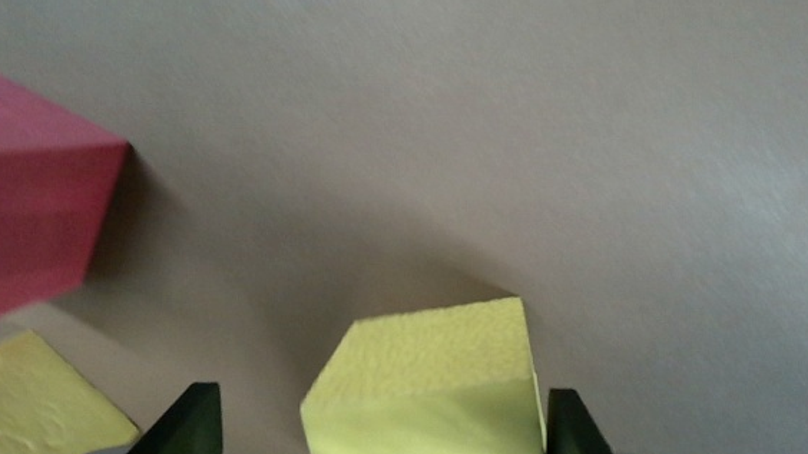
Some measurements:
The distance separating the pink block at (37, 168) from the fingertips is 12.5 cm.
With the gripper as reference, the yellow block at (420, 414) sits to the right.
